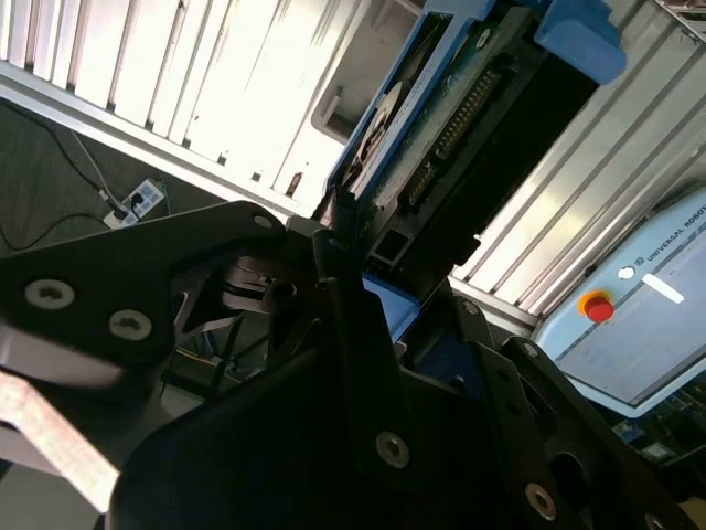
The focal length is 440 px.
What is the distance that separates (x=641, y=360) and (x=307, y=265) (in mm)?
609

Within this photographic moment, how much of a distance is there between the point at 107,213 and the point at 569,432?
1.602 metres

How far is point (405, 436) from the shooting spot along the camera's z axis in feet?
0.223

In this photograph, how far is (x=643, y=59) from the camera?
40.9 centimetres

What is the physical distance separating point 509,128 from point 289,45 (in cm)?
36.3

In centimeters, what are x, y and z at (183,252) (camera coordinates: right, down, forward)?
(-3.3, -0.2, 8.6)

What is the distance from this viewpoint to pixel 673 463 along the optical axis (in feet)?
6.164

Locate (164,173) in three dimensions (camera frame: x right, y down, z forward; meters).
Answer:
(-0.577, -0.276, 1.352)

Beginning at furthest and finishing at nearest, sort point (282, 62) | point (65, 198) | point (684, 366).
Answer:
point (65, 198) → point (684, 366) → point (282, 62)

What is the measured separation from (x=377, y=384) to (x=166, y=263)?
0.147ft

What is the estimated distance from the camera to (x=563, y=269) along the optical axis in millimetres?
533

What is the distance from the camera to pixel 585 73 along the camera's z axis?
9.6cm

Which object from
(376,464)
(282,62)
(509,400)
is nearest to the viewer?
(376,464)

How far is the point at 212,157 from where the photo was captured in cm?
46.9

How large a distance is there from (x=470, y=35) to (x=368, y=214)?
0.059m

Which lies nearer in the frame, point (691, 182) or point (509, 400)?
point (509, 400)

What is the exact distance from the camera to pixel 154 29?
40.5 centimetres

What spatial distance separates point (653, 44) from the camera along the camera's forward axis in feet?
1.318

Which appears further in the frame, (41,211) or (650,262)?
(41,211)

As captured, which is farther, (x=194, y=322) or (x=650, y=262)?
(x=650, y=262)

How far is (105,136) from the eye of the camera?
454 millimetres

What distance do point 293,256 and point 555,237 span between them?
47.5cm

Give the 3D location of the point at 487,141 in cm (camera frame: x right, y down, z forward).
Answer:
(3.4, -3.0, 10.8)
